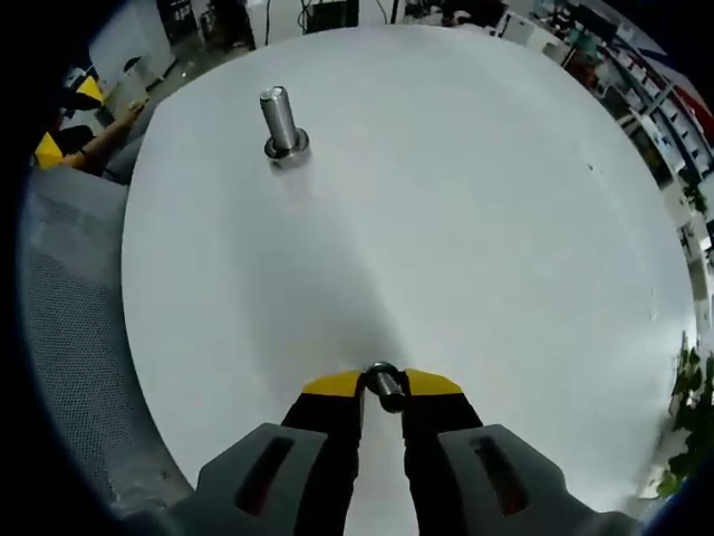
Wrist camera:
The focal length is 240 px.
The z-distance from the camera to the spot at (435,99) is 210 millimeters.
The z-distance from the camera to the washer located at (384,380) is 115 millimeters.
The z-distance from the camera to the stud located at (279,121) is 131 millimeters.
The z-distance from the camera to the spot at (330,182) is 169 millimeters.
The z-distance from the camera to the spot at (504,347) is 139 millimeters.
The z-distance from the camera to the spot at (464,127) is 198 millimeters.
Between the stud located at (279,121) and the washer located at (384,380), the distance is 176 millimeters.
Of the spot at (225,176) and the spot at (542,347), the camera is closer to the spot at (542,347).
